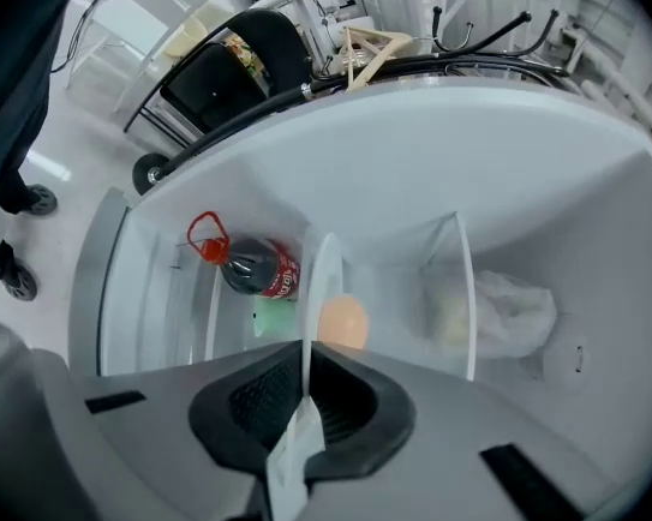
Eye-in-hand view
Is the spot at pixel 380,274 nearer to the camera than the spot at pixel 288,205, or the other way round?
The spot at pixel 288,205

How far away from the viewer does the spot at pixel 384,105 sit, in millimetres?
95 mm

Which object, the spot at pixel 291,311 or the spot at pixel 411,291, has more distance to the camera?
The spot at pixel 411,291

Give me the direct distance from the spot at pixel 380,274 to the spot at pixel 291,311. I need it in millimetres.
248 mm

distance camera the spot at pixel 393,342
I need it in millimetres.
419 mm

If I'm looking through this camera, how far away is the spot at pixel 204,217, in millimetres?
243 mm

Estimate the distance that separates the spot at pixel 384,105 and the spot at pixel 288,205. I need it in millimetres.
149 mm

